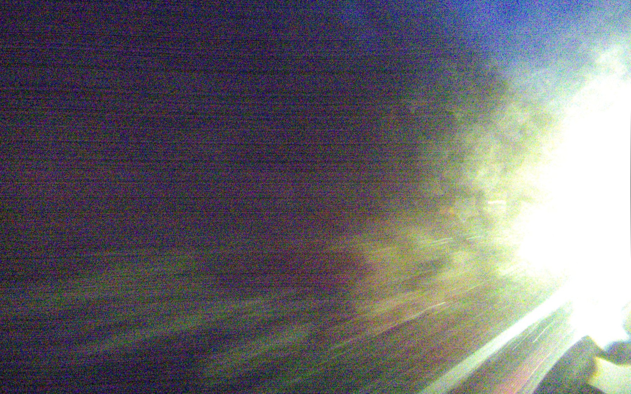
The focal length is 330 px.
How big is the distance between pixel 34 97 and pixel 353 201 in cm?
650

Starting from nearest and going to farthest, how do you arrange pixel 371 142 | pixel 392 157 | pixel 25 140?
pixel 25 140
pixel 371 142
pixel 392 157

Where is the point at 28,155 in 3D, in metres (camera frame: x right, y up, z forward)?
(-3.95, 0.51, 4.56)

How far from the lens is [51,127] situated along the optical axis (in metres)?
5.21

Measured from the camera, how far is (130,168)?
5.08 m

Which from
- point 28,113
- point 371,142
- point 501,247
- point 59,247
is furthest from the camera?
point 371,142

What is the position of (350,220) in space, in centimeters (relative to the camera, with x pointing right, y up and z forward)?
(72, -49, 601)

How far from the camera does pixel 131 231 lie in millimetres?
3916

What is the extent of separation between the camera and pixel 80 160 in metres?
4.84

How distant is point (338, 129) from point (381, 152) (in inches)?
63.0

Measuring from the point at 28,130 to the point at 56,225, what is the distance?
2.39 meters

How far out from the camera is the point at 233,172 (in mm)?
6394

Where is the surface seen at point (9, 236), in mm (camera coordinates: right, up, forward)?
(-3109, -431, 3360)

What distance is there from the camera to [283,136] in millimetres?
9790

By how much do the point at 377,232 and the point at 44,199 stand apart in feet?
16.1

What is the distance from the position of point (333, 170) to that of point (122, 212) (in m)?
5.31

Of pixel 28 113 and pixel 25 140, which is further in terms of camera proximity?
pixel 28 113

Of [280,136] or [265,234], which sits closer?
[265,234]

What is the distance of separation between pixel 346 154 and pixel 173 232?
5.93 meters

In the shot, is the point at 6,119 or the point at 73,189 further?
the point at 6,119

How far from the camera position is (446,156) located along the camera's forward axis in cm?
1309

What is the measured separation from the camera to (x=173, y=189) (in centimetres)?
534

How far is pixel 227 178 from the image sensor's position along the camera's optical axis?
20.0ft
